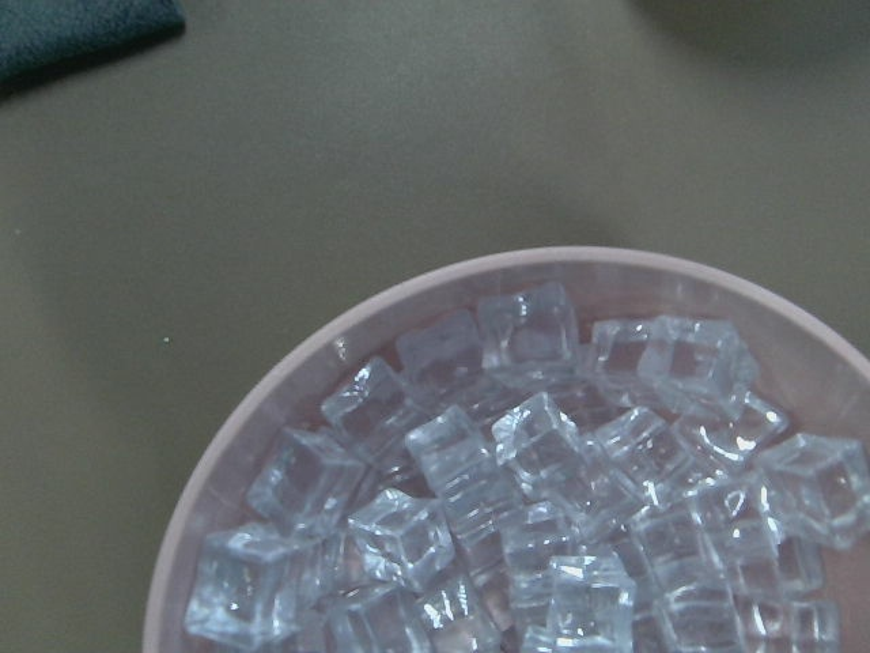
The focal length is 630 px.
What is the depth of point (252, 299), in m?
0.241
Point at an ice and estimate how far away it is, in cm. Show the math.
Pixel: (400, 531)
Edges: (383, 490), (424, 590)
Apparent size = sqrt((424 - 383)^2 + (590 - 490)^2) = 108 px
Real size ≈ 3.5 cm
Depth = focal length * real size / apparent size = 630 * 3.5 / 108 = 20.4 cm
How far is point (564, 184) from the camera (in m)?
0.241
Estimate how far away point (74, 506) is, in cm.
24.1
